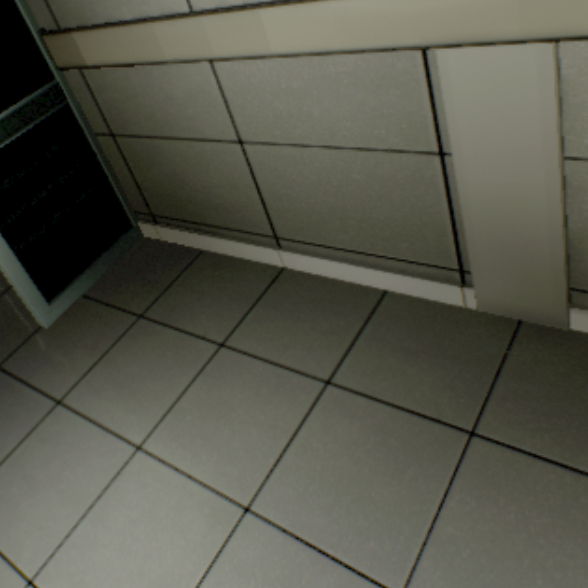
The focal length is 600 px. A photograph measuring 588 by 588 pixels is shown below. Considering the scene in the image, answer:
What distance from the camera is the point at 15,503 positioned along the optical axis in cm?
215

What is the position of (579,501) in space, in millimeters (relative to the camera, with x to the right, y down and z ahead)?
(718, 509, 1692)

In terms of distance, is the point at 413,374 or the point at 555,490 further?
the point at 413,374

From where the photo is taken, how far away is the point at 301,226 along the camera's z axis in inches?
96.6

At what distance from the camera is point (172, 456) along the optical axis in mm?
2118

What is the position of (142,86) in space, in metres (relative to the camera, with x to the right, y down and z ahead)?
(-0.63, -0.87, 2.35)

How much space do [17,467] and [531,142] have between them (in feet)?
6.80

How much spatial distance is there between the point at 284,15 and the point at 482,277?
1084 mm

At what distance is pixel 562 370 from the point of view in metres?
1.97

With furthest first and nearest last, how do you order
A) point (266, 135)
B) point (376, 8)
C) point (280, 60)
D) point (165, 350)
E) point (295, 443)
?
point (165, 350) → point (266, 135) → point (295, 443) → point (280, 60) → point (376, 8)

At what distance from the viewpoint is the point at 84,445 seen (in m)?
2.26

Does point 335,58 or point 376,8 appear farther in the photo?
point 335,58

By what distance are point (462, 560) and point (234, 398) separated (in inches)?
35.4

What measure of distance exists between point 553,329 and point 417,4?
1.17 metres

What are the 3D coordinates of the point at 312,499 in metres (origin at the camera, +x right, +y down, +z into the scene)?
(0.04, 0.59, 1.88)

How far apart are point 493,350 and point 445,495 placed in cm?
53

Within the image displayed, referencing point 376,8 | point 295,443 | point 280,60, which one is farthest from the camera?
point 295,443

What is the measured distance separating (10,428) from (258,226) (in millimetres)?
1307

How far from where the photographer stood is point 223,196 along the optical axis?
102 inches

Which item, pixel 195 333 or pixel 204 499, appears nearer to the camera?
pixel 204 499

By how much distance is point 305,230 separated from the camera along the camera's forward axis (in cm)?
246

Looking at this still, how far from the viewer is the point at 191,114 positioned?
7.60 ft

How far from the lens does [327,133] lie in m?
2.01
